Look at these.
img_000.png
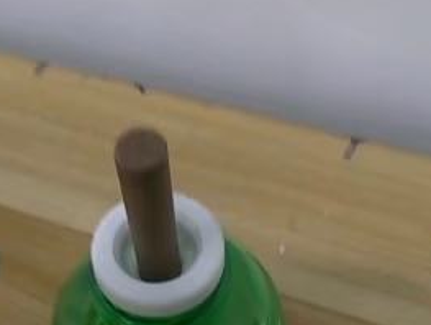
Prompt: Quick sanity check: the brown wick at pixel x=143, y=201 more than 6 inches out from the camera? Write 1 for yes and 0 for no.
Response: 0

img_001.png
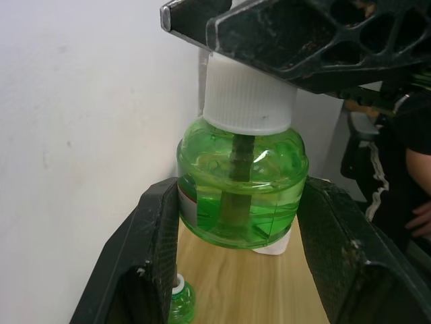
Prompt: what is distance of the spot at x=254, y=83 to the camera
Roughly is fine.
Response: roughly 3 inches

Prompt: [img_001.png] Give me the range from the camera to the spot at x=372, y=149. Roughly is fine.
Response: roughly 35 inches

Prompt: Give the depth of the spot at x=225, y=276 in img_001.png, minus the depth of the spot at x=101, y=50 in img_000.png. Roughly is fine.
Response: 5 inches

